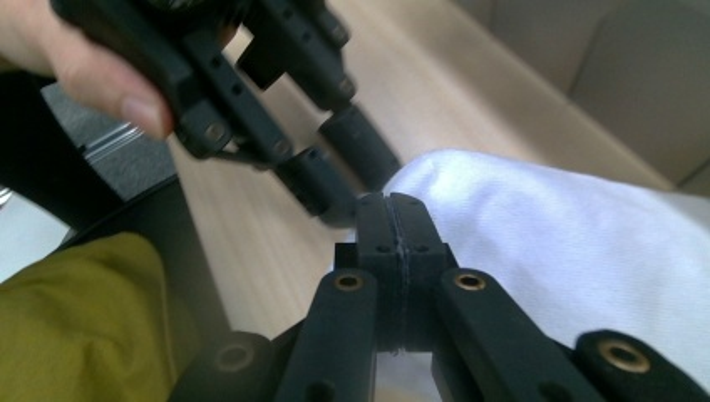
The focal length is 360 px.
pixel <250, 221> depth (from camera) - 7.1 inches.
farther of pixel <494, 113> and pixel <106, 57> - Pixel <494, 113>.
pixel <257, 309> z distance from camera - 6.2 inches.
